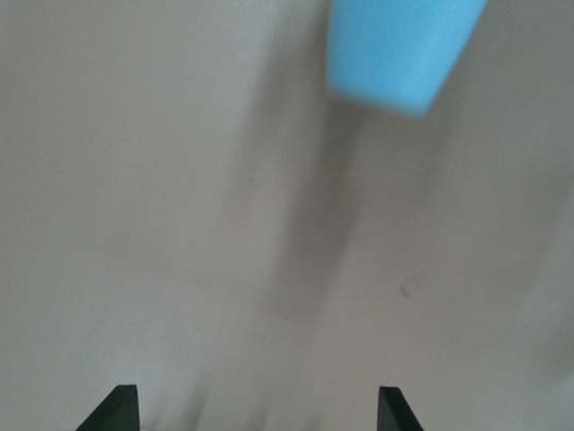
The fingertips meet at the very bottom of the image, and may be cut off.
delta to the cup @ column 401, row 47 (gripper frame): Right: 90 millimetres / up: 193 millimetres / forward: 127 millimetres
